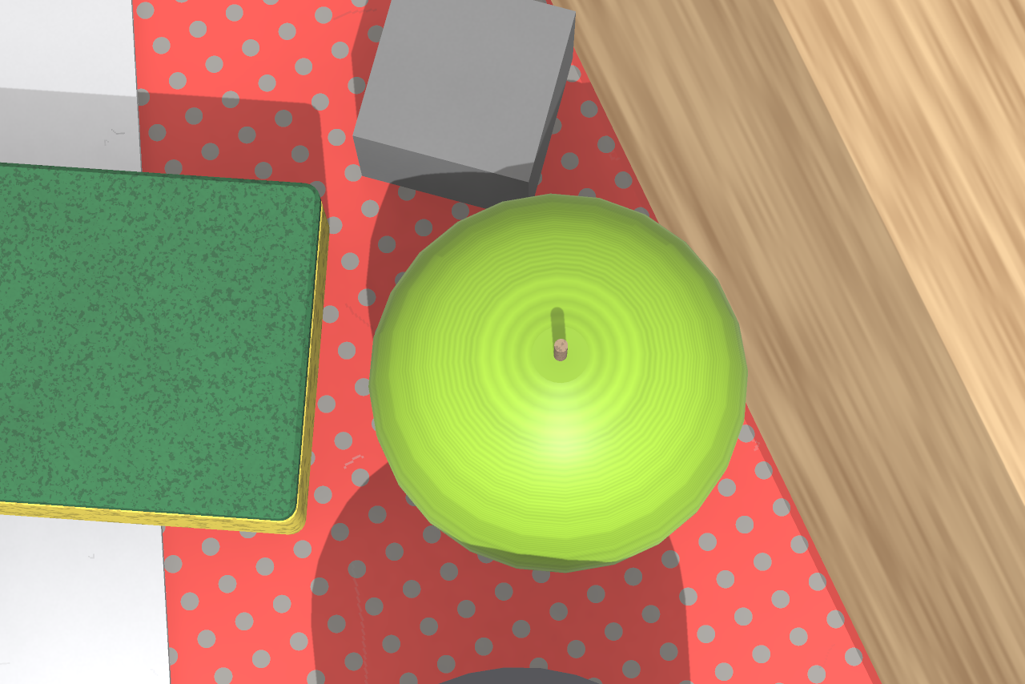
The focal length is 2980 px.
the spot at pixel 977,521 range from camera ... 1.296 metres
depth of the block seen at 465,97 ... 0.596 metres
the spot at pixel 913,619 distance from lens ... 1.289 metres
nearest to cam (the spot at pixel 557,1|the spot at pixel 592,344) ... the spot at pixel 592,344
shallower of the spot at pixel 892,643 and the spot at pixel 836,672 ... the spot at pixel 836,672
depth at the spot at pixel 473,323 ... 0.559 metres
